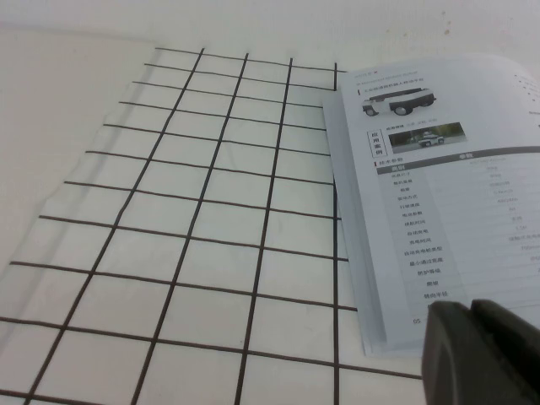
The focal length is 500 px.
Q1. Where along the depth axis is the book at (439, 186), counting from the camera?
1. 346 mm
2. 1997 mm
3. 621 mm
4. 1113 mm
A1. 1.

Q2. Which one is less deep in the scene, the surface at (114, 191) or the surface at (122, 122)?
1. the surface at (122, 122)
2. the surface at (114, 191)
A2. 2.

Q3. Quick one: depth of the surface at (78, 42)?
1. 582 mm
2. 1224 mm
3. 2577 mm
4. 276 mm
A3. 1.

Q4. Of the two, the surface at (58, 260) and the surface at (78, 194), which is closest to the camera?
1. the surface at (78, 194)
2. the surface at (58, 260)
A4. 2.

Q5. Would you say the surface at (309, 32) sits under 1400 mm away from the camera?
1. Yes
2. No
A5. 1.

Q6. Let me know the depth of the surface at (433, 240).
1. 314 mm
2. 680 mm
A6. 1.

